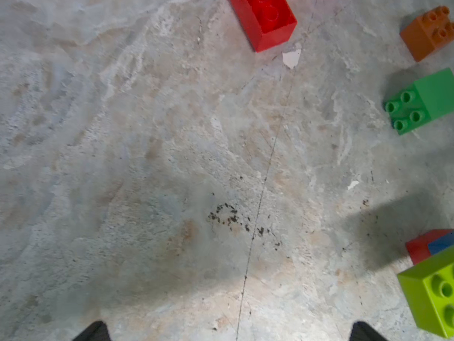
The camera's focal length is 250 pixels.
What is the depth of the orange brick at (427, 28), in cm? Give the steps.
Physical size ≈ 3.4 cm
Opposite edges: (419, 15), (440, 48)
Size in pixels = √((440 − 419)² + (48 − 15)²) = 39 px
Depth = focal length × physical size ÷ size in pixels = 250 × 3.4 ÷ 39 = 21.8 cm
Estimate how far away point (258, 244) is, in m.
0.185
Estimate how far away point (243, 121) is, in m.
0.201
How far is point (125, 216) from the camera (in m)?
0.173
